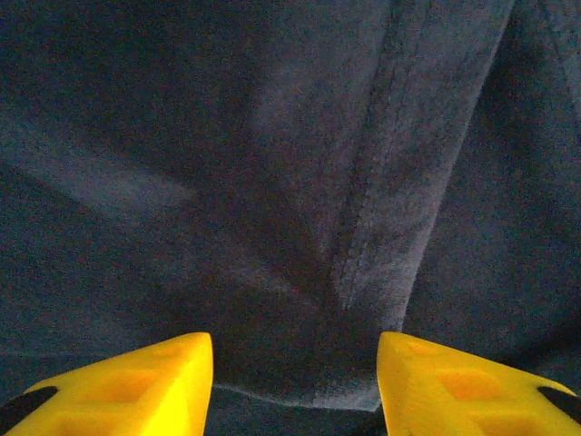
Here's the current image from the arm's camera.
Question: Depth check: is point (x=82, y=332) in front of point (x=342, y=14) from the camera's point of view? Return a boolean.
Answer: false

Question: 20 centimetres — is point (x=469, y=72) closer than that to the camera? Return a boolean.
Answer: true

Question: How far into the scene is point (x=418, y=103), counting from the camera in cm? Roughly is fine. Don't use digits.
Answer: nine centimetres

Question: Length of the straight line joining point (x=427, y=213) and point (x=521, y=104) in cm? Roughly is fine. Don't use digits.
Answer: three centimetres

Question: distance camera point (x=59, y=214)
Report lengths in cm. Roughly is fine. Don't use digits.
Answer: nine centimetres

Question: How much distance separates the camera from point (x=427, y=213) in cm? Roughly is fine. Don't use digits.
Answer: nine centimetres

